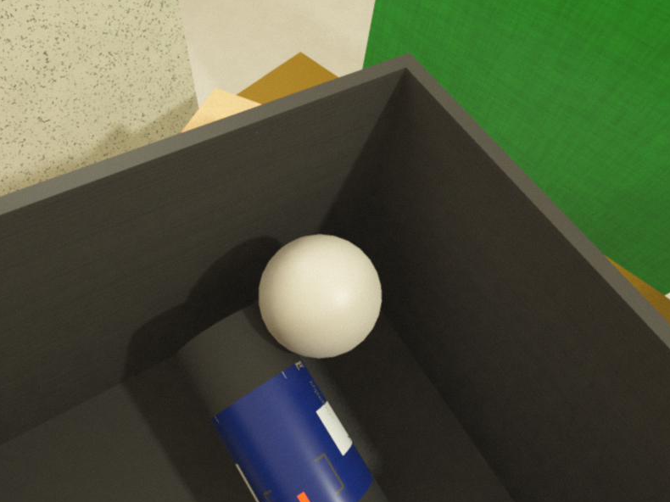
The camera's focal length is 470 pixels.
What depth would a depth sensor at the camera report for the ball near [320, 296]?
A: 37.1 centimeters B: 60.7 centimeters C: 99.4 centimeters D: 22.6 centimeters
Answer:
D: 22.6 centimeters
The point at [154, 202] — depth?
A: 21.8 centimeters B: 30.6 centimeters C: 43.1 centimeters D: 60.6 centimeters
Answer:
A: 21.8 centimeters
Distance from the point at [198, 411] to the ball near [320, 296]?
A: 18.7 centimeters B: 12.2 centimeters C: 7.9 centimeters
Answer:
A: 18.7 centimeters
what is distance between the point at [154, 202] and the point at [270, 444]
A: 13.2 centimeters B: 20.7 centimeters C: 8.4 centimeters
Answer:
A: 13.2 centimeters
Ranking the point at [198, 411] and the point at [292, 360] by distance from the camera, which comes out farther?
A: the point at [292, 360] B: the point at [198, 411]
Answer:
B: the point at [198, 411]
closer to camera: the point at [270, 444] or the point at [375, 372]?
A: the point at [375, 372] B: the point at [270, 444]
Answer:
B: the point at [270, 444]
